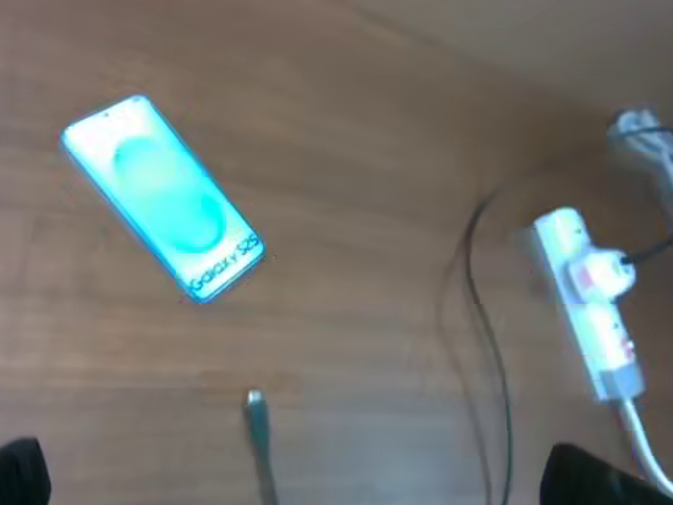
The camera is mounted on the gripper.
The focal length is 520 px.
- forward gap from the gripper tips along the gripper's pointing direction to the phone (m): 0.277
- sideways alignment to the phone (m; positive means left): +0.110
